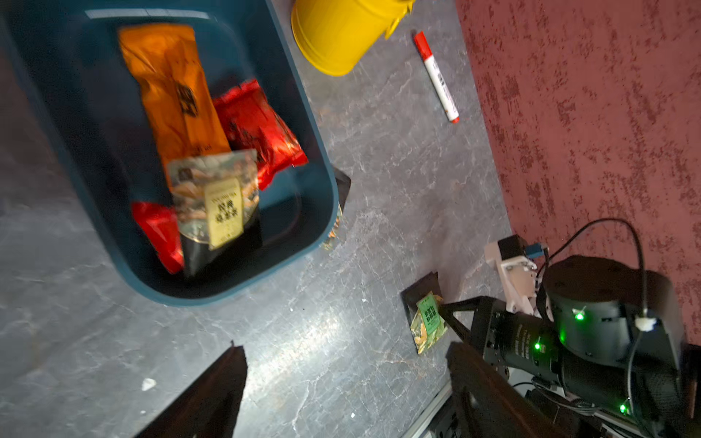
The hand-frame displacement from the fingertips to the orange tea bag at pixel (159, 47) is 15.0 cm to the left, 11.2 cm up and 17.1 cm forward.
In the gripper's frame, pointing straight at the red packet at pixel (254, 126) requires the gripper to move up.
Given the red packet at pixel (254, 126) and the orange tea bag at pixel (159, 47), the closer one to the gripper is the red packet.
